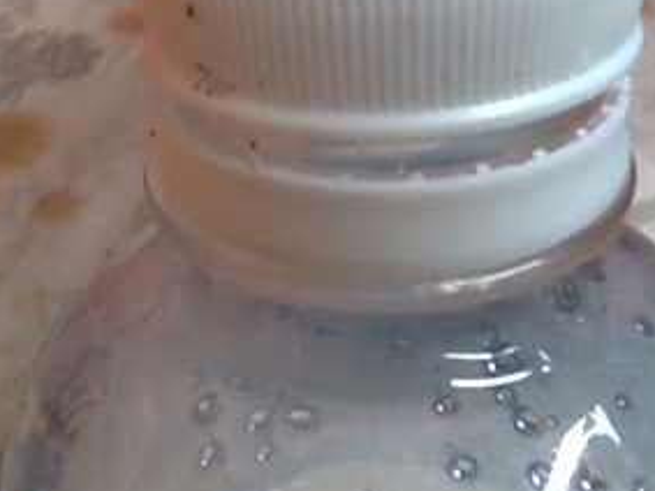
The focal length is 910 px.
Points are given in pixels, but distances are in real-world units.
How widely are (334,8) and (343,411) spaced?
0.092ft

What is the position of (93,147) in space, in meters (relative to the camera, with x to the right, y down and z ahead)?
(-0.092, -0.039, 0.361)

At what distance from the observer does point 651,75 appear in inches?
15.66

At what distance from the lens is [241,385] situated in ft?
0.216

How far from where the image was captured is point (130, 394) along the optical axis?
2.74 inches

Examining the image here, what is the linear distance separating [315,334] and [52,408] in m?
0.023

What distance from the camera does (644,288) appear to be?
0.241 ft

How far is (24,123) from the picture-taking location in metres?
0.373

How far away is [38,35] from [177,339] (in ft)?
1.293

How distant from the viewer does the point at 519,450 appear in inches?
2.44

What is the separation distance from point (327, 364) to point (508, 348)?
1.3 centimetres

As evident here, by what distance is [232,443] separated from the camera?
6.4 centimetres

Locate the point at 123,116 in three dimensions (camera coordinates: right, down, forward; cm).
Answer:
(-8.4, -5.4, 37.6)

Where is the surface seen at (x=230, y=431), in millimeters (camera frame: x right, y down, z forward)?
(-7, 13, 64)

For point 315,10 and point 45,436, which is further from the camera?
point 45,436

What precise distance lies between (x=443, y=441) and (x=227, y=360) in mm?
17

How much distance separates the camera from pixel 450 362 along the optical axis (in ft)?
0.210

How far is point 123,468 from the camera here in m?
0.066

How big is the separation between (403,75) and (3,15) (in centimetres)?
43.9
